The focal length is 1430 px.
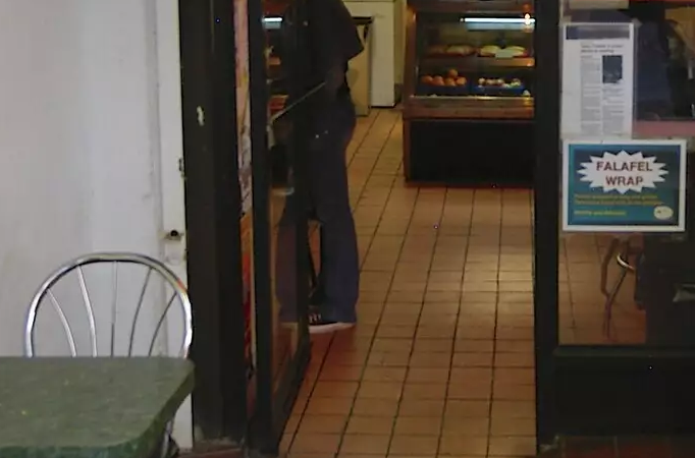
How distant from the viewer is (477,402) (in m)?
5.71

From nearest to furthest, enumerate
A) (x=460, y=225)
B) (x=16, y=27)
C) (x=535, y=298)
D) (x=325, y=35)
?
(x=16, y=27)
(x=535, y=298)
(x=325, y=35)
(x=460, y=225)

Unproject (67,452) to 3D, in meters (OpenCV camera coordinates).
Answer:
(-0.56, 0.45, 2.96)

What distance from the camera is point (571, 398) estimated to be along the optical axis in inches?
203

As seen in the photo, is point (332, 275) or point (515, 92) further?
point (515, 92)

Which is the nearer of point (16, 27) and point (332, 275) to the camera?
point (16, 27)

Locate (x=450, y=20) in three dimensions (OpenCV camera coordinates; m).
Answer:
(0.69, -1.40, 9.51)

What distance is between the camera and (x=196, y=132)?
16.1 feet

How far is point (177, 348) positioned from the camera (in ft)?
16.5

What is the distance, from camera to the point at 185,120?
4.89 meters

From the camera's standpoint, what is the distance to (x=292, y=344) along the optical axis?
5.95 m

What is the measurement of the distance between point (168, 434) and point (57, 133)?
3.80ft

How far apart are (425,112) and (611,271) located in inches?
174

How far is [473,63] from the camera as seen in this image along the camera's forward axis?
373 inches

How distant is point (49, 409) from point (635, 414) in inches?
103

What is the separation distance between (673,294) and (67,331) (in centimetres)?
220

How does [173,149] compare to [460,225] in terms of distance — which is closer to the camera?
[173,149]

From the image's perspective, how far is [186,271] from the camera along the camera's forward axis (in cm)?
500

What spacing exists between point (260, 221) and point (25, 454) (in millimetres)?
2272

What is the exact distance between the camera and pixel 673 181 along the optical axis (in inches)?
197

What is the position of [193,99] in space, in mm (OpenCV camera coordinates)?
(-525, -443, 4868)

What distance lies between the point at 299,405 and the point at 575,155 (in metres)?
1.58

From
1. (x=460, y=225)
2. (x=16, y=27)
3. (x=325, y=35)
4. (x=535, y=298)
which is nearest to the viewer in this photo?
(x=16, y=27)
